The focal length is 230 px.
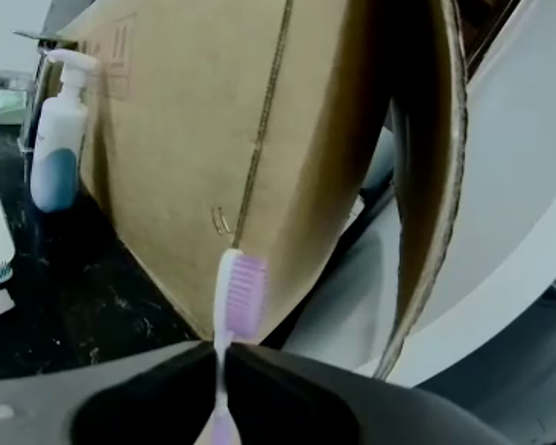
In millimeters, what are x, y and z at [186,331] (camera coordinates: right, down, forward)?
(-87, 109, 200)

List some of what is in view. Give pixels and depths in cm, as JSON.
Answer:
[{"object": "slim lilac plastic toothbrush", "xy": [240, 296], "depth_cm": 9.3}, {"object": "brown corrugated cardboard box", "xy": [252, 72], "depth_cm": 9.0}]

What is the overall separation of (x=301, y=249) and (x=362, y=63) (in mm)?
131

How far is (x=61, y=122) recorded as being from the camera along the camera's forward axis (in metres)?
0.138

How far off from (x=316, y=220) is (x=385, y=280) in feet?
1.751

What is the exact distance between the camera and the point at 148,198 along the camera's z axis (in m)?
0.166

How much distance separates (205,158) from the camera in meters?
0.121

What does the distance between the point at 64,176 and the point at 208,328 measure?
208 millimetres

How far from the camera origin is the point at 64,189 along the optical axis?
168 millimetres

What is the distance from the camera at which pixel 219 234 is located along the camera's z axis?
136mm

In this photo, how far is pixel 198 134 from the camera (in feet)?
0.387

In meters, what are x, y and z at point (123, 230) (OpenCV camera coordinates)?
(-0.167, 0.008, 0.213)

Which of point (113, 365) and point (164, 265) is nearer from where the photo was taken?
point (113, 365)

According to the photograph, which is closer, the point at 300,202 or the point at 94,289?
the point at 300,202

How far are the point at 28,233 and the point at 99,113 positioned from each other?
0.146 m

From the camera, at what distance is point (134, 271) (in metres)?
0.210

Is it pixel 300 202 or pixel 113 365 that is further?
pixel 300 202

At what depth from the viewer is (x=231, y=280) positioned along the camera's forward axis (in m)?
0.093
